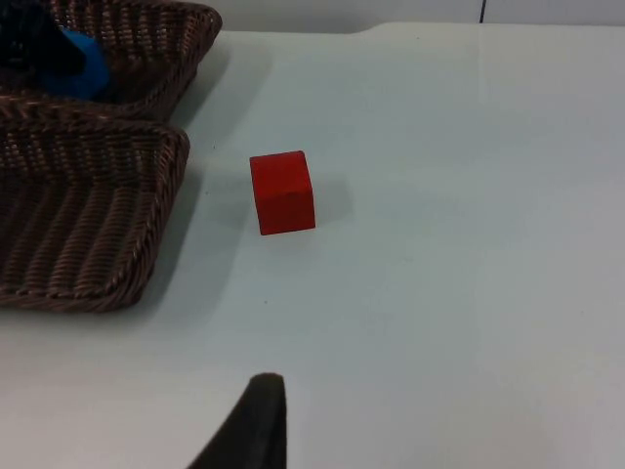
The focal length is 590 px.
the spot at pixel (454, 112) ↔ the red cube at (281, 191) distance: 234 mm.
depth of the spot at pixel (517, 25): 708 mm.
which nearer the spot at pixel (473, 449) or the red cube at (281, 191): The spot at pixel (473, 449).
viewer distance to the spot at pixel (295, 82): 661 mm.
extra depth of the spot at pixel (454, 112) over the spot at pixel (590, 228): 109 mm.
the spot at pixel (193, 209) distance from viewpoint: 542 mm.
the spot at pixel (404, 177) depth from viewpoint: 554 mm.
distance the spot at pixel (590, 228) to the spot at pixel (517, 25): 323 mm.
